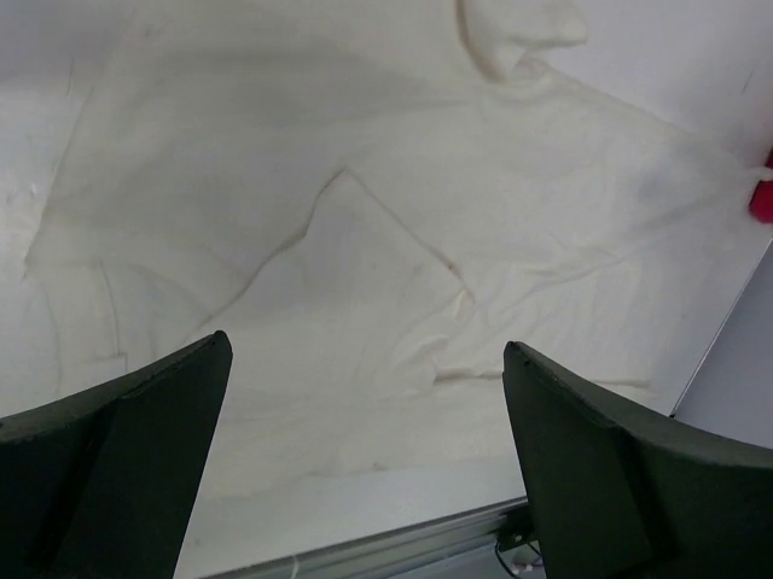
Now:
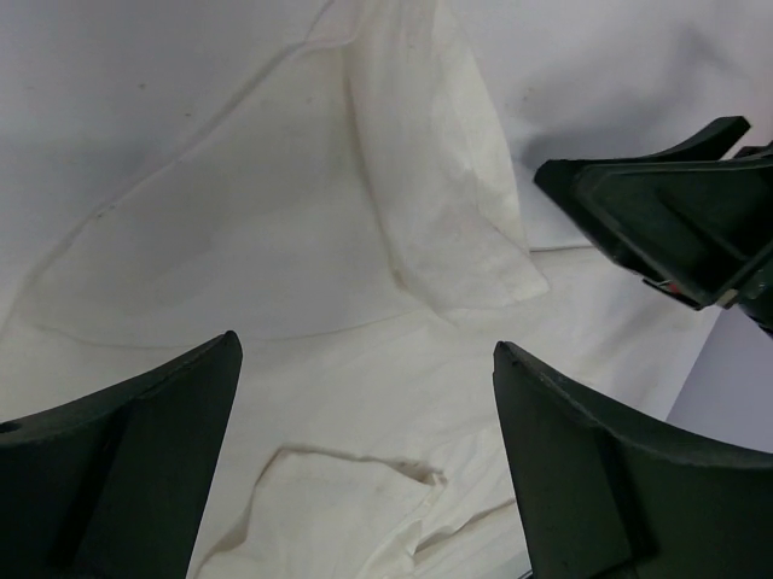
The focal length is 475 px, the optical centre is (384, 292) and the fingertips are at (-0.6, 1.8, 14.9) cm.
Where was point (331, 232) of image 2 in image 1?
out of view
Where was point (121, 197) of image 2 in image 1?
out of view
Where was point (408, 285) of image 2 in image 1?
[468, 41]
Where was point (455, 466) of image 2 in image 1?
[484, 296]
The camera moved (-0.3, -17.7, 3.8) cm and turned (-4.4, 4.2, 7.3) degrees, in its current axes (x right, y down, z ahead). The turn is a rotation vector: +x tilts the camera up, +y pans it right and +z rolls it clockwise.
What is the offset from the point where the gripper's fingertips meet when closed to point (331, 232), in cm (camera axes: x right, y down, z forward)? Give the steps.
Match in image 1: out of view, so can't triangulate
Estimated depth ~ 21.4 cm
Right of the camera = (x - centre x) * depth / focal length = (331 - 384) * 21.4 / 475 = -2.4 cm
Down from the camera = (y - centre y) * depth / focal length = (232 - 292) * 21.4 / 475 = -2.7 cm
From the fingertips = (right, down, depth) - fingertips = (-2.4, -2.7, 21.4) - (-0.6, 1.8, 14.9) = (-1.8, -4.5, 6.5) cm
Between the fingers? no
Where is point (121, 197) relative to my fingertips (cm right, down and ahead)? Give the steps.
Match in image 1: out of view, so can't triangulate
Estimated depth ~ 15.9 cm
Right of the camera = (x - centre x) * depth / focal length = (121 - 384) * 15.9 / 475 = -8.8 cm
Down from the camera = (y - centre y) * depth / focal length = (197 - 292) * 15.9 / 475 = -3.2 cm
From the fingertips = (right, down, depth) - fingertips = (-8.8, -3.2, 15.9) - (-0.6, 1.8, 14.9) = (-8.2, -5.0, 1.0) cm
Between the fingers? no
